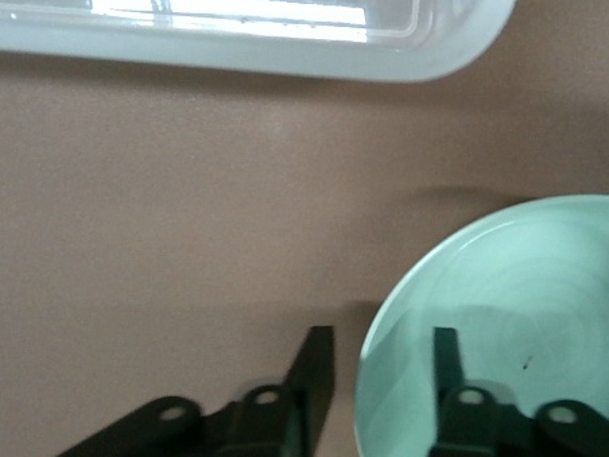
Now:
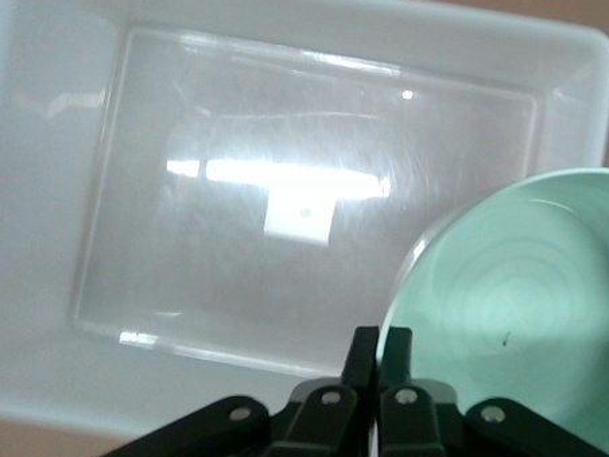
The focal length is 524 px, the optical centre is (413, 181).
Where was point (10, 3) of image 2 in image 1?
out of view
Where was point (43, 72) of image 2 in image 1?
out of view
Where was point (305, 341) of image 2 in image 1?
out of view
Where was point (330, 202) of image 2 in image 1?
out of view
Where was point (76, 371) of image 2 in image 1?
out of view
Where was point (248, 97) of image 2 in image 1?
out of view
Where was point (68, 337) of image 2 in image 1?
out of view
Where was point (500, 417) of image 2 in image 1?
on the gripper
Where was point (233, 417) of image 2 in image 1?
on the gripper
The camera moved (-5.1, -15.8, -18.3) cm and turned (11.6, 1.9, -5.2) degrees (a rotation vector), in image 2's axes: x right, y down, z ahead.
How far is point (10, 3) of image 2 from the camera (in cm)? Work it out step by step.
Same point in image 1: out of view, so can't triangulate
Depth by eye ~ 26.8 cm
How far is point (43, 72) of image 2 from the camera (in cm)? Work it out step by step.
Same point in image 1: out of view, so can't triangulate
Depth by eye ~ 29.9 cm
